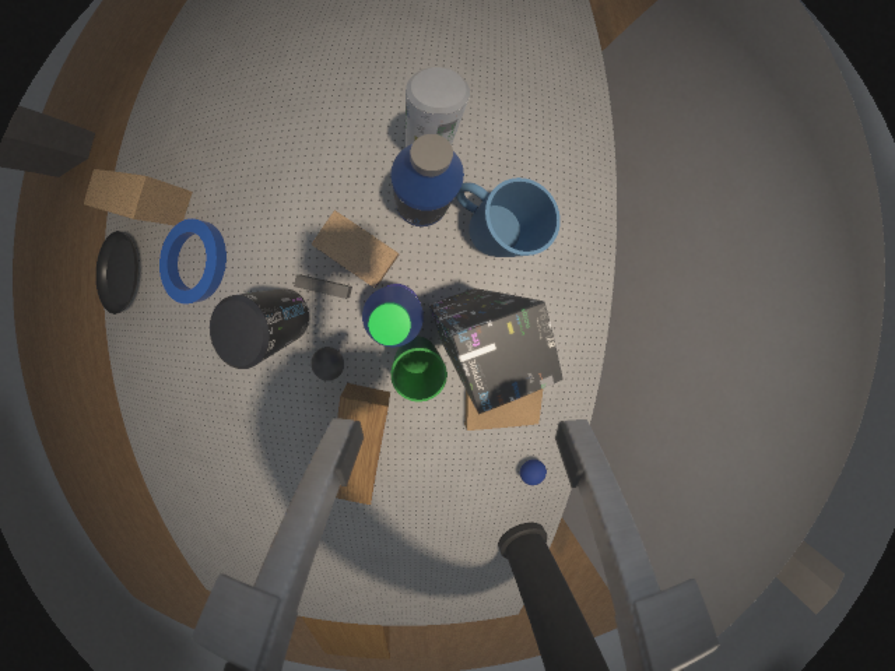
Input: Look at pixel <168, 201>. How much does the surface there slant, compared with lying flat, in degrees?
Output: 90
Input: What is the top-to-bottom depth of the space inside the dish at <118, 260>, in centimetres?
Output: 1.8
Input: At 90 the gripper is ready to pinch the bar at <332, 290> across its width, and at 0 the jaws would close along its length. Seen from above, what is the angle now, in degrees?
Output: 15
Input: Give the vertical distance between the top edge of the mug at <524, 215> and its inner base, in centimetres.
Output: 9.0
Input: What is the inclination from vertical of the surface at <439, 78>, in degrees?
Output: 90
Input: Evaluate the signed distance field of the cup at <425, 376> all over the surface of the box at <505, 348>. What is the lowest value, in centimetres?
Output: 0.7
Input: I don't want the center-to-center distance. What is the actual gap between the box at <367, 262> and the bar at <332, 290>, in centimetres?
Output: 1.5
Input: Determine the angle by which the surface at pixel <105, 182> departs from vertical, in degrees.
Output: 90
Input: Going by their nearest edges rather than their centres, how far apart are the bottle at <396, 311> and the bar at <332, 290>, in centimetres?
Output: 3.0
